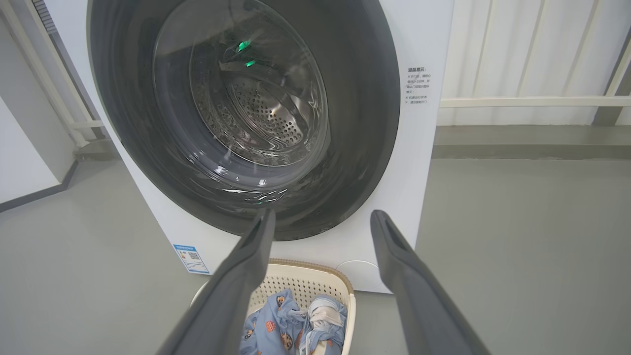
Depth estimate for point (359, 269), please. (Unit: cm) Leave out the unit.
51.3
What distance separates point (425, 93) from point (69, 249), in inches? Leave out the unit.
45.3
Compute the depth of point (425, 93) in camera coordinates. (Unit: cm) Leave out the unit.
31.1
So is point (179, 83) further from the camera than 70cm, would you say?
No.
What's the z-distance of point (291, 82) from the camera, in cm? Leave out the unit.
36.8
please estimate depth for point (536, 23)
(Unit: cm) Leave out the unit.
88.1
